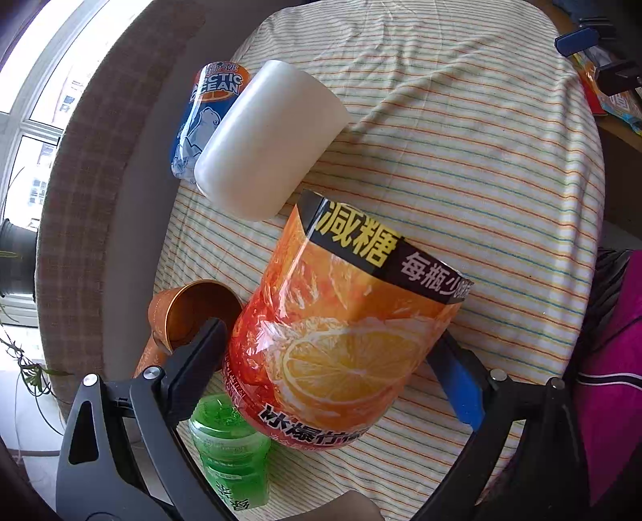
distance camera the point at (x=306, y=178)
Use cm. 17.7 centimeters
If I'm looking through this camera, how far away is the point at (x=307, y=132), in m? 0.132 meters
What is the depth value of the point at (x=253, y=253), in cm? 19.4 centimeters
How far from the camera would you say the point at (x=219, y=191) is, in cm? 13.4 centimeters
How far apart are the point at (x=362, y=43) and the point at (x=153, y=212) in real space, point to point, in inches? 14.8 inches
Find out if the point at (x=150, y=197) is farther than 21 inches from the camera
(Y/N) N
